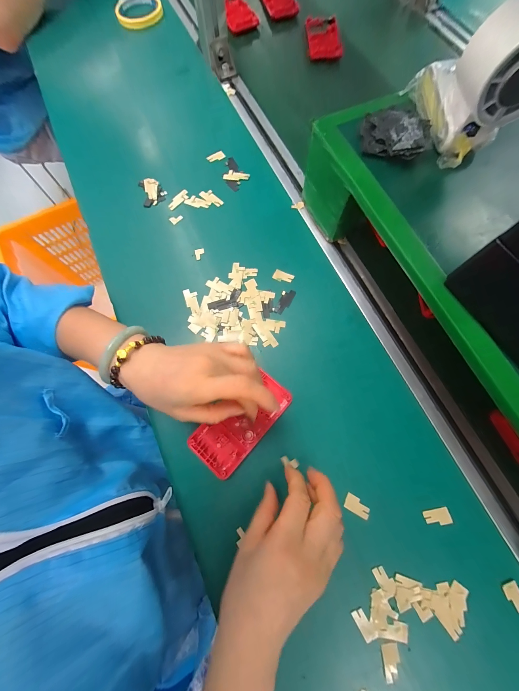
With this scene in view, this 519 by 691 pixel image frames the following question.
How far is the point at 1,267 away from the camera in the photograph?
0.898 feet

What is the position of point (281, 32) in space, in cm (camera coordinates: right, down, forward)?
(4.4, -61.1, 49.0)

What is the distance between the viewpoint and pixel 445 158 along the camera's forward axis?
25.4cm

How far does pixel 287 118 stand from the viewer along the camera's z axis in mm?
588

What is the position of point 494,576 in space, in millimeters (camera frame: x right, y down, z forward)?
(240, 236, 257)

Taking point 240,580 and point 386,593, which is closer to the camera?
point 240,580

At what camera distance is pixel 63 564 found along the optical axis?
0.160 m

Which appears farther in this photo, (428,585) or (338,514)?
(428,585)

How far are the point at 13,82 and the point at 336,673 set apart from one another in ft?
4.240

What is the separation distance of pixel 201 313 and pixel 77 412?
0.176m

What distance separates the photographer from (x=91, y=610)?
168 millimetres

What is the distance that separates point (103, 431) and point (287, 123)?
73.5 cm

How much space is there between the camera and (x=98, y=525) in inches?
6.89

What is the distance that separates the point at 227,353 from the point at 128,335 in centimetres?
10.1

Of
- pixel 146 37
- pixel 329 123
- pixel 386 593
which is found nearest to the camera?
pixel 386 593

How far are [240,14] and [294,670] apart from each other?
3.226 ft

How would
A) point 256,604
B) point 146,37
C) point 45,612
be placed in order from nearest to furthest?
point 45,612 < point 256,604 < point 146,37

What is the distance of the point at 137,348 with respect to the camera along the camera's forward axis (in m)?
0.237

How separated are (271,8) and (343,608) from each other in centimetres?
95.4

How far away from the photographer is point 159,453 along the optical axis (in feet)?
1.050

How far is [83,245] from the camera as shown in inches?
36.72

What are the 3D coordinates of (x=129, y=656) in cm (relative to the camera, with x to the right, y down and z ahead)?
(-9.3, 22.2, 17.9)

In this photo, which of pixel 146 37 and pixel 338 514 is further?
pixel 146 37
